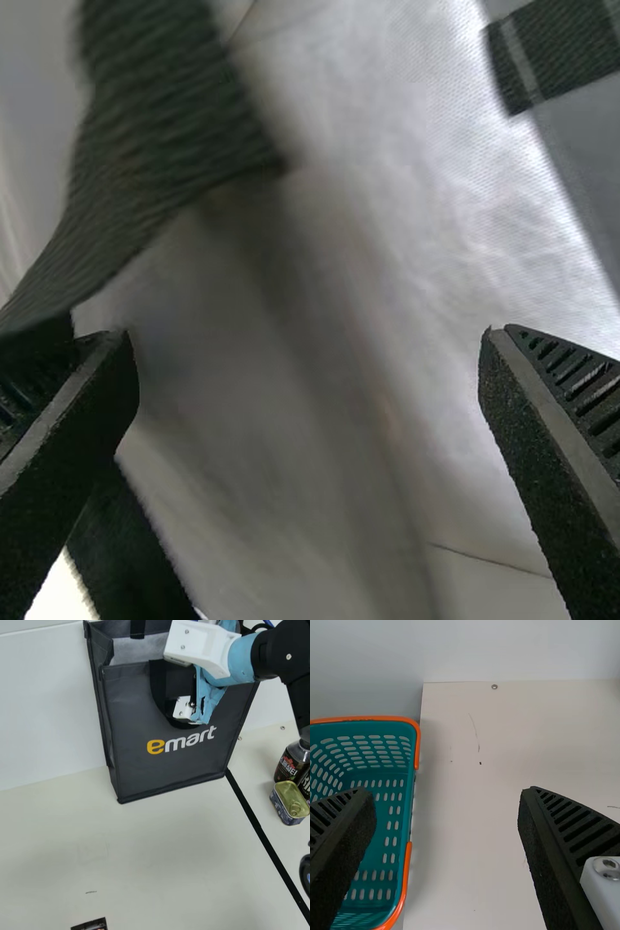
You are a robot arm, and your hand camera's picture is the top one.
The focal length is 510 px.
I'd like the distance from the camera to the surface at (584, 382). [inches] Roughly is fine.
around 3 inches
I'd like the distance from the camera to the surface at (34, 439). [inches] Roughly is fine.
around 3 inches
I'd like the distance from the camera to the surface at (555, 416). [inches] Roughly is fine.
around 3 inches
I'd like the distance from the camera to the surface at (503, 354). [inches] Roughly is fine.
around 4 inches
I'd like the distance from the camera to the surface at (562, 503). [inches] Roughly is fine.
around 3 inches
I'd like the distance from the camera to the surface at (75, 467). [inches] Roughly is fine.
around 4 inches
